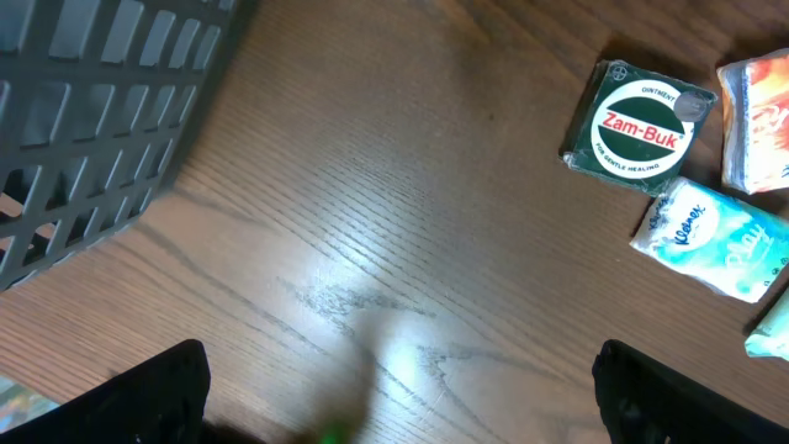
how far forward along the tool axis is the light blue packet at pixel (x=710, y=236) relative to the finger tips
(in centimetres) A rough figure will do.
14 cm in the pointing direction.
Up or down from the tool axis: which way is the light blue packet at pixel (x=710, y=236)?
It's down.
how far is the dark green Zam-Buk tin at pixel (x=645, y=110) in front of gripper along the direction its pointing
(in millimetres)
Approx. 162 mm.
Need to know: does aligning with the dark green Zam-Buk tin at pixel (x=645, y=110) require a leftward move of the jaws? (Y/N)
N
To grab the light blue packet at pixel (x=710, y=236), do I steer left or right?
That's right.
